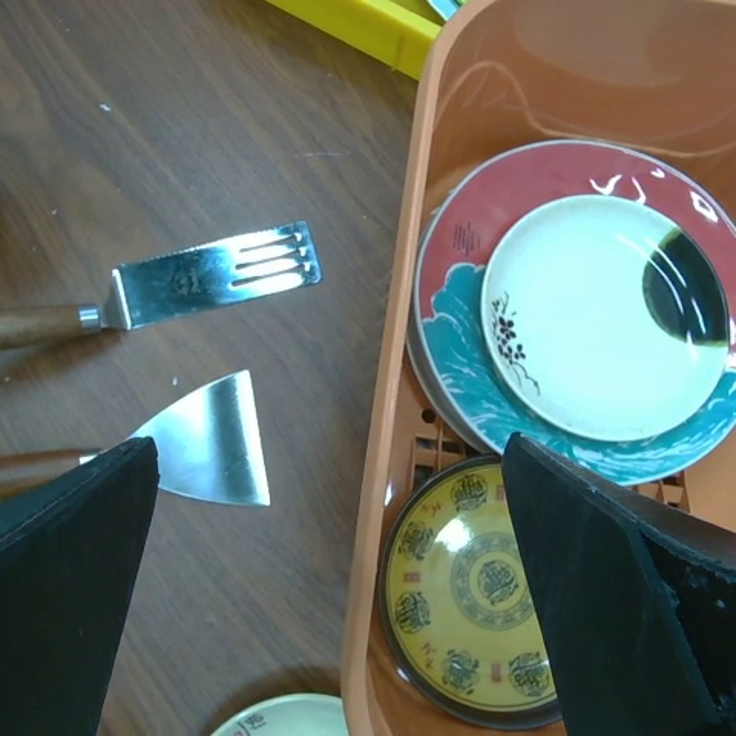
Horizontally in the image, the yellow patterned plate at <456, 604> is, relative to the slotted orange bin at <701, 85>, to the left.
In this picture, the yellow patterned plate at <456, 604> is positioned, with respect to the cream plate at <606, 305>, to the left.
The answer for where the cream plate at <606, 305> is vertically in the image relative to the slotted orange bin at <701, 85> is down.
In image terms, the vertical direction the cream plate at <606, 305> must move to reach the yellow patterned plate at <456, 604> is down.
